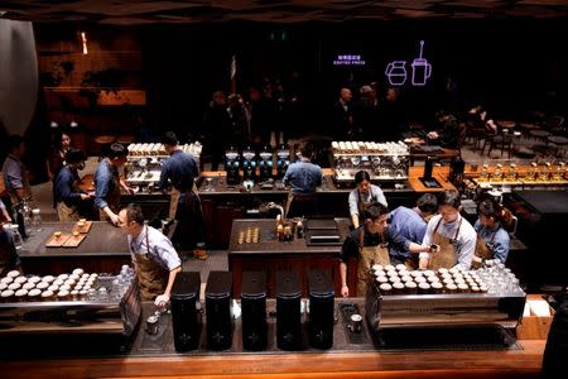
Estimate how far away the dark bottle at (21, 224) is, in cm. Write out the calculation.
Opposite edges: (17, 204), (23, 240)
Actual size ≈ 39.2 cm
Apparent size = sqrt((23 - 17)^2 + (240 - 204)^2) = 36 px
Focal length ≈ 530 px
Distance = focal length * actual size / apparent size = 530 * 39.2 / 36 = 577.1 cm
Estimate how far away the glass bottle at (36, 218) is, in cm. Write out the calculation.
Opposite edges: (36, 208), (38, 230)
Actual size ≈ 25.1 cm
Apparent size = sqrt((38 - 36)^2 + (230 - 208)^2) = 22 px
Distance = focal length * actual size / apparent size = 530 * 25.1 / 22 = 604.7 cm
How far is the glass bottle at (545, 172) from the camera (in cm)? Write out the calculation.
Opposite edges: (546, 161), (546, 181)
Actual size ≈ 28.3 cm
Apparent size = 181 - 161 = 20 px
Distance = focal length * actual size / apparent size = 530 * 28.3 / 20 = 750.0 cm
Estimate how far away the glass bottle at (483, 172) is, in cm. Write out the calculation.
Opposite edges: (484, 163), (484, 181)
Actual size ≈ 26.4 cm
Apparent size = 181 - 163 = 18 px
Distance = focal length * actual size / apparent size = 530 * 26.4 / 18 = 777.3 cm
